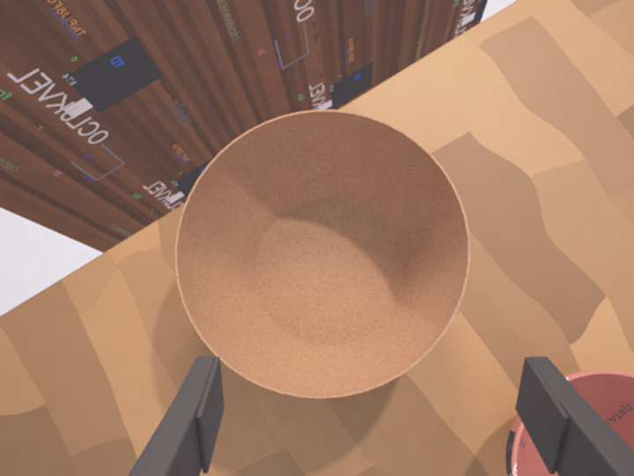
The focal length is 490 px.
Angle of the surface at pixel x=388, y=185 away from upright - 28°
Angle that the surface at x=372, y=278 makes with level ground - 0°
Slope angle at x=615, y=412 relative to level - 49°
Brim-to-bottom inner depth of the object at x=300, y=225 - 8 cm
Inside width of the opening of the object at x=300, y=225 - 17 cm
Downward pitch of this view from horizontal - 75°
